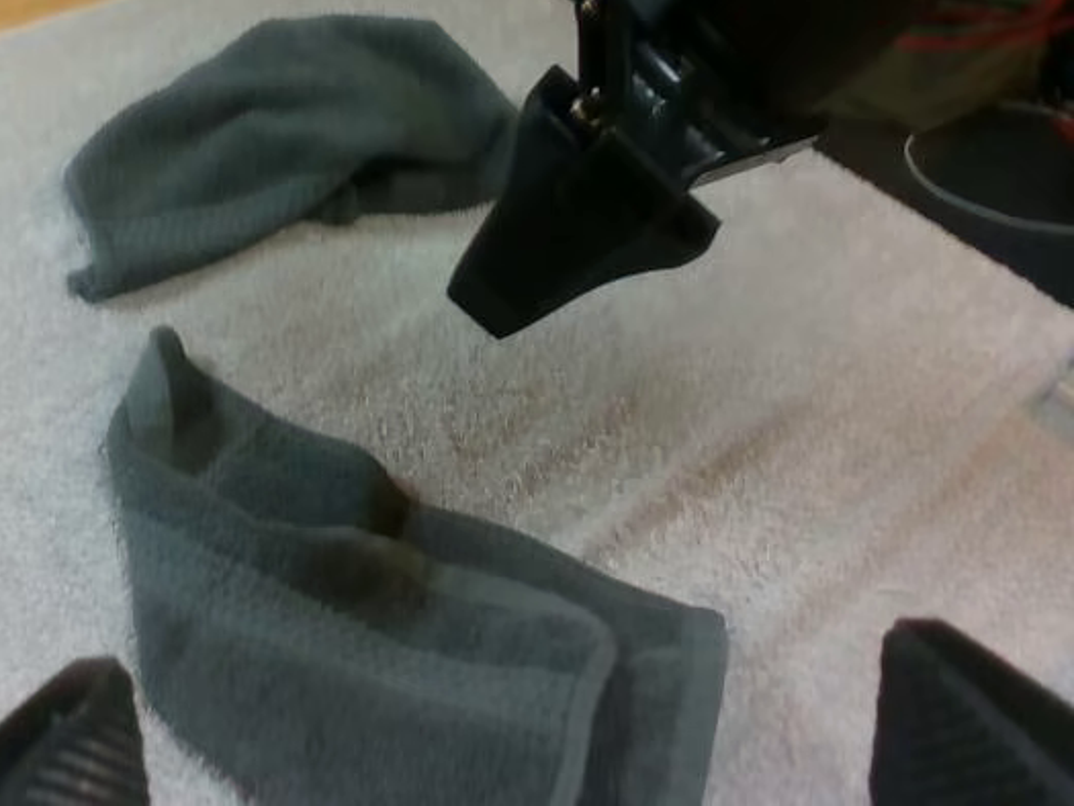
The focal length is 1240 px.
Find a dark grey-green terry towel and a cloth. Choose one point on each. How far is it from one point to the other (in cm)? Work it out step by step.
Dark grey-green terry towel: pixel (330, 119), depth ≈ 57.0 cm
Cloth: pixel (780, 432), depth ≈ 51.4 cm
Difference across the image ≈ 23.6 cm
Depth difference = 57.0 - 51.4 = 5.6 cm
Distance = sqrt(difference across the image^2 + depth difference^2) = sqrt(23.6^2 + 5.6^2) = 24.3 cm
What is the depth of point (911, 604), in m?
0.462
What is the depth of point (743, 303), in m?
0.571
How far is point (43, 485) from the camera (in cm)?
42.8
